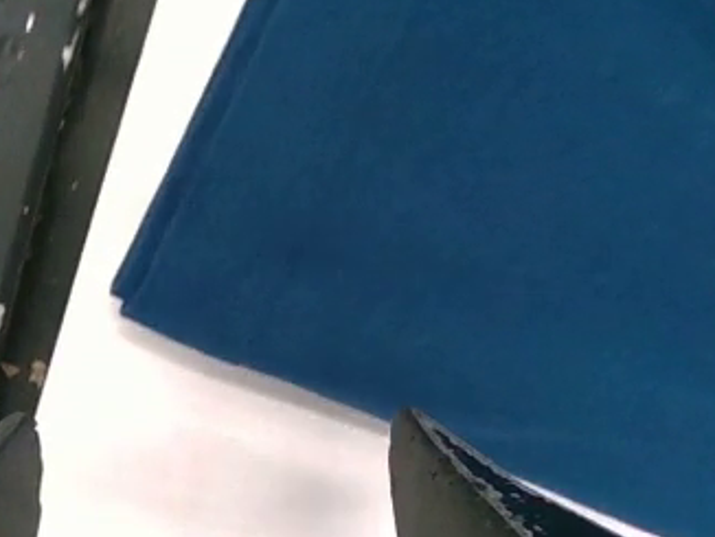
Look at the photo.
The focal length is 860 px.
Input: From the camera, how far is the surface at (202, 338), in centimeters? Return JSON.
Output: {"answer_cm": 17}
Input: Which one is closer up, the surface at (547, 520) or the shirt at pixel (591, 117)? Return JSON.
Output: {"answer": "surface at (547, 520)"}
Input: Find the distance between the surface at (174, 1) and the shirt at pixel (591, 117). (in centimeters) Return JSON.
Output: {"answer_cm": 9}
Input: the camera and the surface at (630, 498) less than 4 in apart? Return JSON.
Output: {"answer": false}
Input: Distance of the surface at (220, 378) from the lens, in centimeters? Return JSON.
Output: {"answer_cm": 18}
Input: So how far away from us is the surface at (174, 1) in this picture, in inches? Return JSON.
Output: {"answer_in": 7}
